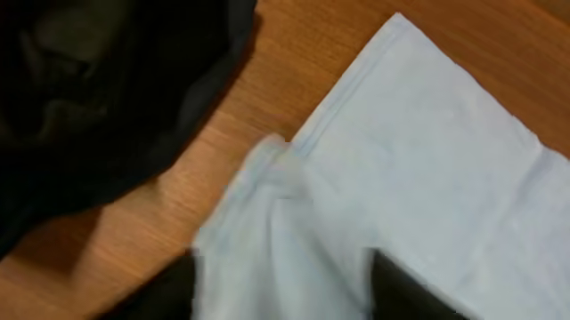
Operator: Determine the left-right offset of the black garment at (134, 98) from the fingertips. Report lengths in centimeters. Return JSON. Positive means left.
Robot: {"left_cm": 8}
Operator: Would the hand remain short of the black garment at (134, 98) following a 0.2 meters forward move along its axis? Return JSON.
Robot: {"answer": false}
